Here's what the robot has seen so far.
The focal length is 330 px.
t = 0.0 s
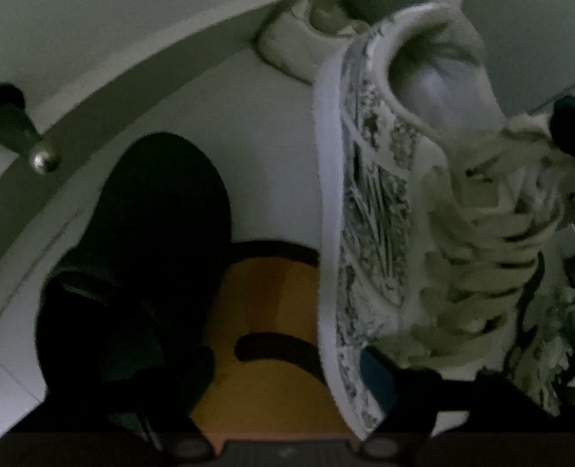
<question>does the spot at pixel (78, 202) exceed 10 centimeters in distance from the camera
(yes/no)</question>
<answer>yes</answer>
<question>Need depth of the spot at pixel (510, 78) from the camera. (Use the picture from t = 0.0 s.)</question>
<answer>Looks like 49.7 centimeters.</answer>
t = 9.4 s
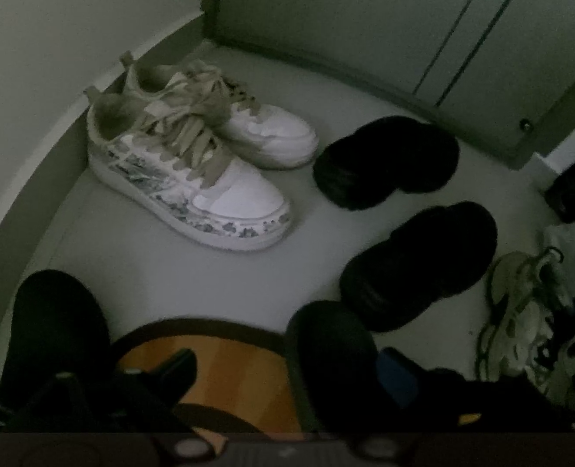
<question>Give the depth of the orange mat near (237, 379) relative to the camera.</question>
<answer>Depth: 30.8 centimeters.</answer>
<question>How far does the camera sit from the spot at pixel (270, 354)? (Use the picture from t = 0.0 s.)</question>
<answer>Approximately 25.3 centimeters.</answer>
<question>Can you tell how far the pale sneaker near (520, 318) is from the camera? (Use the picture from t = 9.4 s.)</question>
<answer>Depth: 33.5 centimeters.</answer>
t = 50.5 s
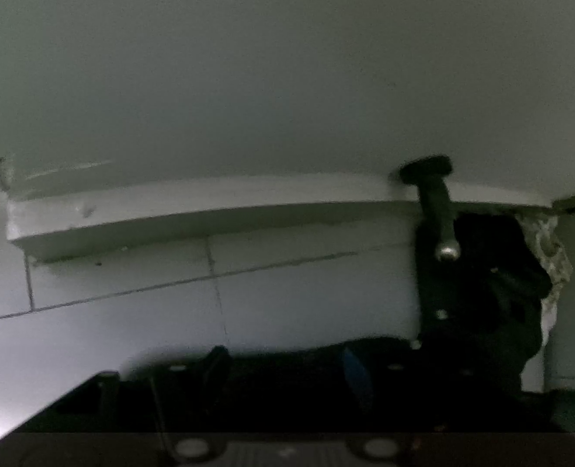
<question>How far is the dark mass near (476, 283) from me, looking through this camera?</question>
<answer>Maybe 36.6 centimeters.</answer>
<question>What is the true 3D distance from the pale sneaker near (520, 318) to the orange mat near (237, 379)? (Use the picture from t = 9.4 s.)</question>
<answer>36.3 centimeters or so.</answer>
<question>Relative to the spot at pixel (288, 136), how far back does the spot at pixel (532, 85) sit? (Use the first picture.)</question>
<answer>By about 9.7 centimeters.</answer>
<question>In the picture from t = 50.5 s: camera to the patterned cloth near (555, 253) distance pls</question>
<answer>About 45.5 centimeters from the camera.</answer>
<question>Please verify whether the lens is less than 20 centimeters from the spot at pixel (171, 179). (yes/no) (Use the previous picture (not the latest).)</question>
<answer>no</answer>
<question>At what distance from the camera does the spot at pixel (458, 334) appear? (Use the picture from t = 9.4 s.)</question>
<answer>It's roughly 35.5 centimeters from the lens.</answer>
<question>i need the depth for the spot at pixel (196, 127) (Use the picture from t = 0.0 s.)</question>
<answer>Around 33.6 centimeters.</answer>
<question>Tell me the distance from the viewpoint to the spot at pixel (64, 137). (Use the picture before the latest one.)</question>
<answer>I'd estimate 33.4 centimeters.</answer>
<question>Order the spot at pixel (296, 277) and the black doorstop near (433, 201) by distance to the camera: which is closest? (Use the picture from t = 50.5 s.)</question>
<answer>The black doorstop near (433, 201) is in front.</answer>
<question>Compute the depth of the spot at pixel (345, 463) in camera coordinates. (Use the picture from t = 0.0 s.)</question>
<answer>It's 4.7 centimeters away.</answer>
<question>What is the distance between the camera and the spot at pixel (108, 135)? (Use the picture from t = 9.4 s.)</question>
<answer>The depth is 36.5 centimeters.</answer>
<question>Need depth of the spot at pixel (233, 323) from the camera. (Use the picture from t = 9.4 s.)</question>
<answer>Depth: 33.0 centimeters.</answer>
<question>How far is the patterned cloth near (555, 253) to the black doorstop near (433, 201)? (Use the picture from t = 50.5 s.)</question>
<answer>Best guess: 46.9 centimeters.</answer>
